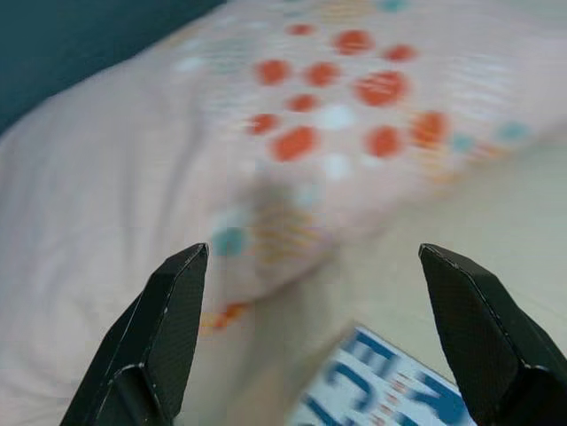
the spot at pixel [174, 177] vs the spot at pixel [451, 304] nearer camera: the spot at pixel [451, 304]
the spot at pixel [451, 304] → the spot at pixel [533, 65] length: 33.2 centimetres
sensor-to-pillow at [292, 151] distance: 28.2 centimetres
